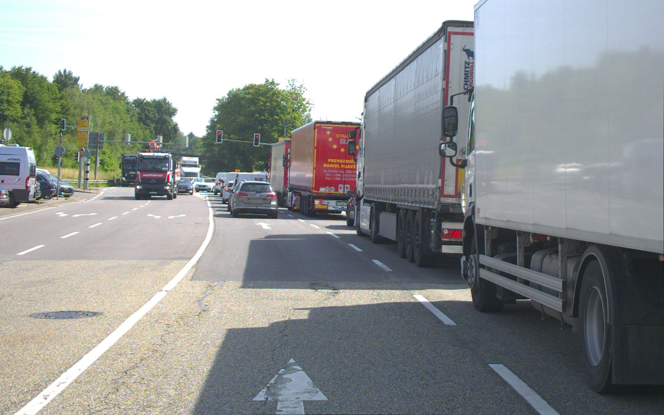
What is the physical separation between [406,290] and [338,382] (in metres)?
7.99

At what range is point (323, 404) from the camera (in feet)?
27.1

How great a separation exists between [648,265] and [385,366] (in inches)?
103

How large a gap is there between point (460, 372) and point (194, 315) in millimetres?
4495

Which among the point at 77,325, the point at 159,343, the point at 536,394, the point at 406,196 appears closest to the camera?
the point at 536,394

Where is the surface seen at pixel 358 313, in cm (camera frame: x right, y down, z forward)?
(34, 129, 1402)

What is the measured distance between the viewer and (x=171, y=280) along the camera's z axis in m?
18.0

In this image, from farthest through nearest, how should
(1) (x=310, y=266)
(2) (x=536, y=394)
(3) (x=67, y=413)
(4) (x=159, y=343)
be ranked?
(1) (x=310, y=266) > (4) (x=159, y=343) > (2) (x=536, y=394) > (3) (x=67, y=413)

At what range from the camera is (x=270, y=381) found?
9168mm

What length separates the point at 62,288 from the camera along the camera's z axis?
1648 centimetres

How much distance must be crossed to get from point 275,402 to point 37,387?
1.82 meters

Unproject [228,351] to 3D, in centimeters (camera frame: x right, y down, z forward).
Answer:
(-91, 133, 1068)

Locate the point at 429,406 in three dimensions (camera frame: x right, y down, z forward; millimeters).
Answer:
(689, 1389, 8171)

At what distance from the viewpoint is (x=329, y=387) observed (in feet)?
29.7

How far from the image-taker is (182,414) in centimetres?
782

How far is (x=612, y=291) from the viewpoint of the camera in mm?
8493

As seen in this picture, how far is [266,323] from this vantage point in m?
12.9

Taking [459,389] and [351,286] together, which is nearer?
[459,389]

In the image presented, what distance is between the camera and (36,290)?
16165 millimetres

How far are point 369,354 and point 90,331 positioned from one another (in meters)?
2.99

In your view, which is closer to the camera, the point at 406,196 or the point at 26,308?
the point at 26,308

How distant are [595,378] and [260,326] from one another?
14.8 ft

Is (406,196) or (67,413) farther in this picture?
(406,196)
